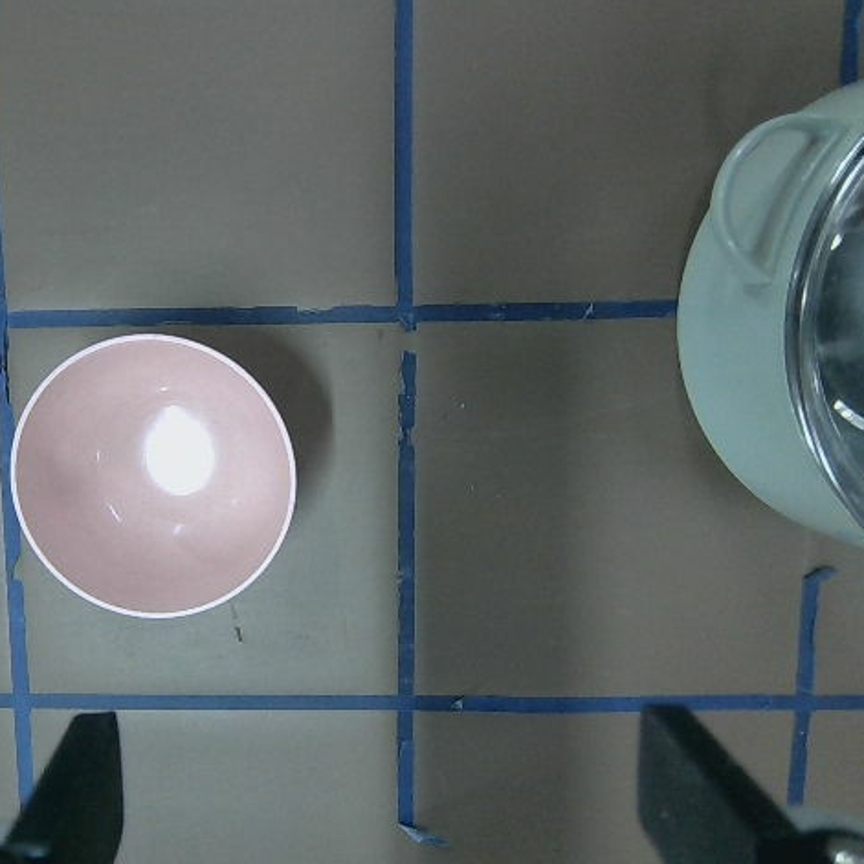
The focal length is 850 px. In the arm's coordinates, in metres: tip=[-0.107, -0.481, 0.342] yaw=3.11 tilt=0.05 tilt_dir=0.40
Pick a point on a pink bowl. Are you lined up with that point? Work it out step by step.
Pink bowl: at (153, 459)
Where the gripper would land: (355, 449)
Error right in the image ~ -0.119 m
Error up in the image ~ -0.003 m
Image right, in the arm's axes = (cos(yaw), sin(yaw)) = (cos(3.11), sin(3.11)) = (-1.000, 0.032)
Image up, in the arm's axes = (-sin(yaw), cos(yaw)) = (-0.032, -1.000)
Move = error right * image right + error up * image up = -0.119 * (-1.000, 0.032) + (-0.003) * (-0.032, -1.000) = (0.119, -0.001) m
Target = tip + move = (-0.107, -0.481) + (0.119, -0.001) = (0.012, -0.482) m
Length of the move = sqrt(0.119**2 + (-0.001)**2) = 0.119 m
Lined up (within 0.02 m)? 0.119 >= 0.02, so no
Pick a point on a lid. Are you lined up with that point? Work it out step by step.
Lid: at (839, 336)
Where the gripper would land: (355, 449)
Error right in the image ~ 0.248 m
Error up in the image ~ 0.065 m
Image right, in the arm's axes = (cos(yaw), sin(yaw)) = (cos(3.11), sin(3.11)) = (-1.000, 0.032)
Image up, in the arm's axes = (-sin(yaw), cos(yaw)) = (-0.032, -1.000)
Move = error right * image right + error up * image up = 0.248 * (-1.000, 0.032) + 0.065 * (-0.032, -1.000) = (-0.250, -0.057) m
Target = tip + move = (-0.107, -0.481) + (-0.250, -0.057) = (-0.357, -0.538) m
Length of the move = sqrt((-0.250)**2 + (-0.057)**2) = 0.256 m
Lined up (within 0.02 m)? 0.256 >= 0.02, so no
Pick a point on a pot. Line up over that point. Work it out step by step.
Pot: at (786, 281)
Where the gripper would land: (355, 449)
Error right in the image ~ 0.179 m
Error up in the image ~ 0.091 m
Image right, in the arm's axes = (cos(yaw), sin(yaw)) = (cos(3.11), sin(3.11)) = (-1.000, 0.032)
Image up, in the arm's axes = (-sin(yaw), cos(yaw)) = (-0.032, -1.000)
Move = error right * image right + error up * image up = 0.179 * (-1.000, 0.032) + 0.091 * (-0.032, -1.000) = (-0.182, -0.085) m
Target = tip + move = (-0.107, -0.481) + (-0.182, -0.085) = (-0.289, -0.566) m
Length of the move = sqrt((-0.182)**2 + (-0.085)**2) = 0.201 m
Already lined up (within 0.02 m)? 0.201 >= 0.02, so no
